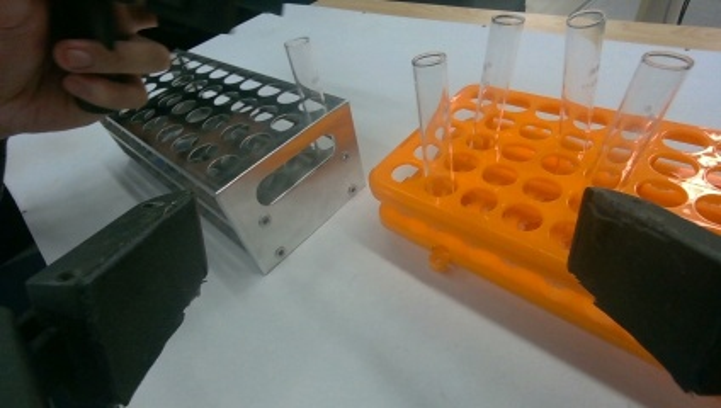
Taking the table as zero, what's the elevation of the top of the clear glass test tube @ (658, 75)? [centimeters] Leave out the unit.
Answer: 11.5
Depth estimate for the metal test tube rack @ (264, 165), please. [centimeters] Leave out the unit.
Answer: 20.6
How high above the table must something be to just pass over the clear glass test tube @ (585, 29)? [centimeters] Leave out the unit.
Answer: 11.5
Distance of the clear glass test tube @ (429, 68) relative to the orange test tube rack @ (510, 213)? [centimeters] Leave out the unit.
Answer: 8.0
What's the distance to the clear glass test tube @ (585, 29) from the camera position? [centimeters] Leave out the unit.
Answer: 15.9
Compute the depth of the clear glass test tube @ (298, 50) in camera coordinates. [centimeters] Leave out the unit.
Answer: 21.3
